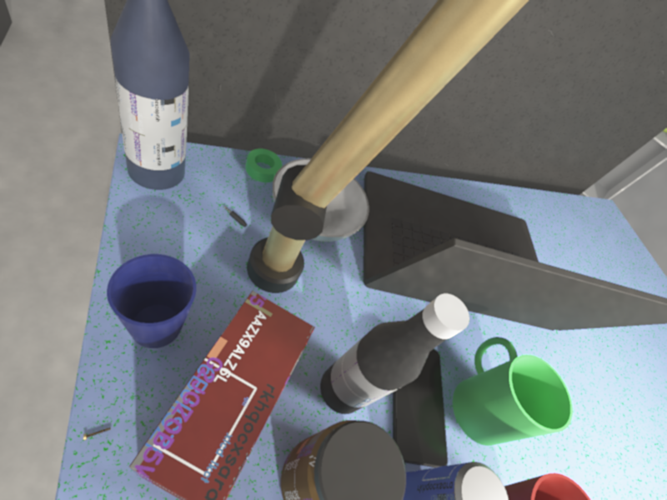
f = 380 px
[INFO] farthest of the laptop seen at [481, 269] and the phone seen at [422, 417]: the phone
[INFO] depth at the bottle seen at [390, 355]: 0.325 m
[INFO] depth reading for the spot at [251, 351]: 0.354 m
[INFO] the spot at [215, 177] behind the spot at [178, 98] (depth): 0.147 m
[INFO] the spot at [213, 335] distance to camera: 0.444 m
